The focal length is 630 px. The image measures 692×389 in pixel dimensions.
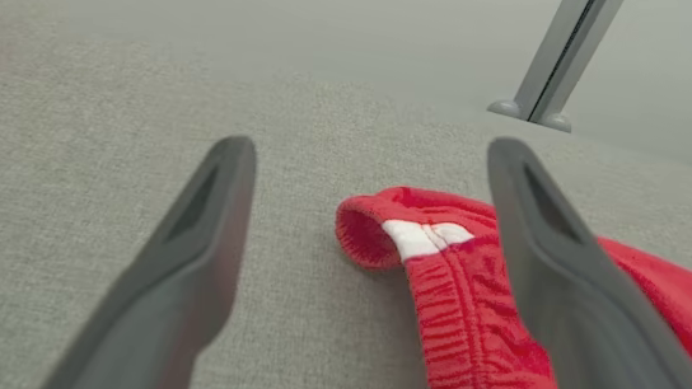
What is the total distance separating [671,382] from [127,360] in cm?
5.7

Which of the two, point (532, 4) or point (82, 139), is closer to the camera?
point (82, 139)

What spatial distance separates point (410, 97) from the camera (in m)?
0.419

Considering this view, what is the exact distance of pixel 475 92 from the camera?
74.5 centimetres

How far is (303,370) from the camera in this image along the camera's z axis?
23.0cm

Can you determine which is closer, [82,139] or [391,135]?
[82,139]

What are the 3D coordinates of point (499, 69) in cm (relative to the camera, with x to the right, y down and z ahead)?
(18.5, -15.1, 72.5)

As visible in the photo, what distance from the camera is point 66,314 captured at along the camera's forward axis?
224 mm

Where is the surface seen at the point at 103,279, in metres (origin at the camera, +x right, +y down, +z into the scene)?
(-0.088, 0.030, 0.239)

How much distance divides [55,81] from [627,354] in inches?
12.78

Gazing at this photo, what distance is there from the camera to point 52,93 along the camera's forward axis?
1.044ft

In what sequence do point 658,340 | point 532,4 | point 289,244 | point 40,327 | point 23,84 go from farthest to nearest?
point 532,4
point 23,84
point 289,244
point 40,327
point 658,340

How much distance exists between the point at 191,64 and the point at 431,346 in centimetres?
25.6

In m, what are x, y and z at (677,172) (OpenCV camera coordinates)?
(0.237, -0.015, 0.429)

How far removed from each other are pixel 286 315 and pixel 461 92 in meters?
0.552

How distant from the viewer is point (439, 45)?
2.331ft

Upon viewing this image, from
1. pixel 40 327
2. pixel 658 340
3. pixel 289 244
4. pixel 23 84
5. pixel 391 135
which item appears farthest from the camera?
pixel 391 135

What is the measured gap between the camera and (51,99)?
1.025 feet

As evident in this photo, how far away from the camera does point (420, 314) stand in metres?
0.196

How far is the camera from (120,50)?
14.53 inches

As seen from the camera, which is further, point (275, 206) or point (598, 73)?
point (598, 73)

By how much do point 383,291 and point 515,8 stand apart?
515mm

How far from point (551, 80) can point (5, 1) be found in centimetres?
58.6
